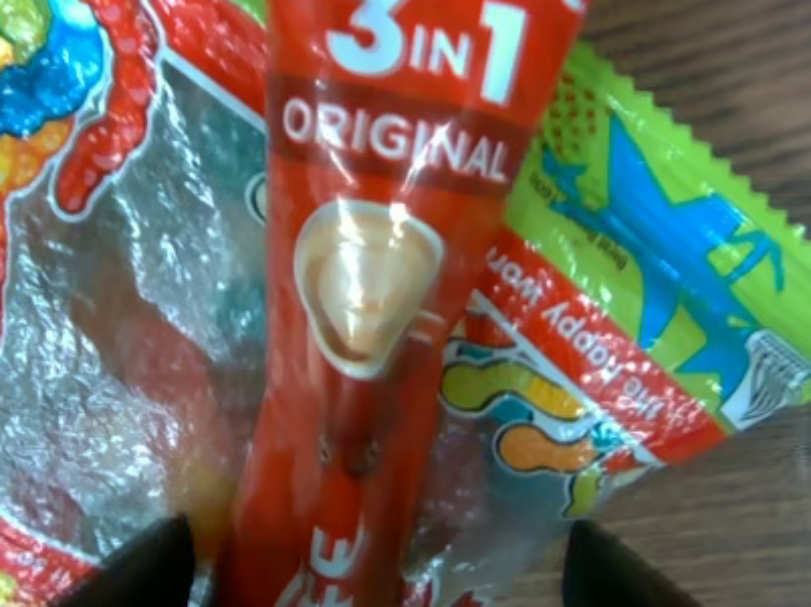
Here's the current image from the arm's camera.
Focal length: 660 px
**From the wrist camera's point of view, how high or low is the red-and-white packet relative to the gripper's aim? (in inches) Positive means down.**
-2.7

